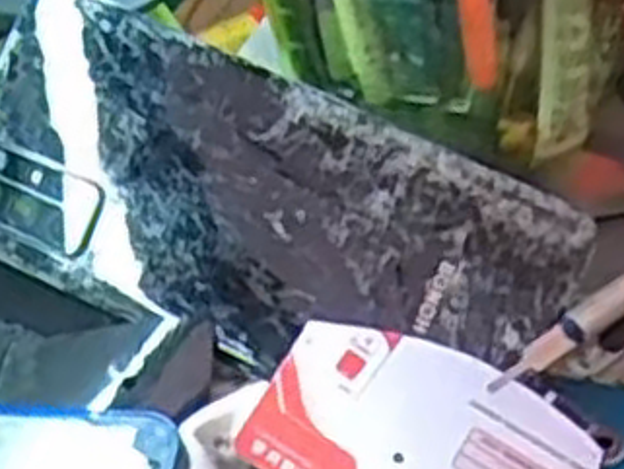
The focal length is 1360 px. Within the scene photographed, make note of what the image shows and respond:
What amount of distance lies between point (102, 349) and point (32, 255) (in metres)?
0.031

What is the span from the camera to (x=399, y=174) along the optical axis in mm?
330

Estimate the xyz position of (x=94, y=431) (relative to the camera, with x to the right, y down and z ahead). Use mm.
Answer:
(-50, 45, 308)

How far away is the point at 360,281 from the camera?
324 millimetres

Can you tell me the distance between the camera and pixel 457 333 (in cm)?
32.1

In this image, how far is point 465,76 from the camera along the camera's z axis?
13.42 inches

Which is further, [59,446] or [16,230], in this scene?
[16,230]

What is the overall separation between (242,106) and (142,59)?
0.093 ft

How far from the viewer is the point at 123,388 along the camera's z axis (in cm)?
32.3

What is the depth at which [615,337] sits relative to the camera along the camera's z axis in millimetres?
313

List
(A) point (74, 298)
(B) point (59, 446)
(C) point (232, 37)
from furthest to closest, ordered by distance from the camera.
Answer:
(C) point (232, 37), (A) point (74, 298), (B) point (59, 446)

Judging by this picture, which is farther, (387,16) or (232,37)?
(232,37)

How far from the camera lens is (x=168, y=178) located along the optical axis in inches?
13.15

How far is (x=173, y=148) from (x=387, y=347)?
0.237ft

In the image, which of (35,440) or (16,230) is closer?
(35,440)

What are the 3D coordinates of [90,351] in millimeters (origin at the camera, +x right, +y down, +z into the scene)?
(-55, 29, 333)

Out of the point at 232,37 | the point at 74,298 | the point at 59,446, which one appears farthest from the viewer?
the point at 232,37

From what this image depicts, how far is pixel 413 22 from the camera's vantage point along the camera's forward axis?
13.10 inches

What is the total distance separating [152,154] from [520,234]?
3.62 inches

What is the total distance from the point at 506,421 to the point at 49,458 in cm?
10.4

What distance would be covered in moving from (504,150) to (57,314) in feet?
0.402

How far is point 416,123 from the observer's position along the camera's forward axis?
0.355 metres

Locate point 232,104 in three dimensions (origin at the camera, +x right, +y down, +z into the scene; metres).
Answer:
(-0.020, -0.032, 0.336)
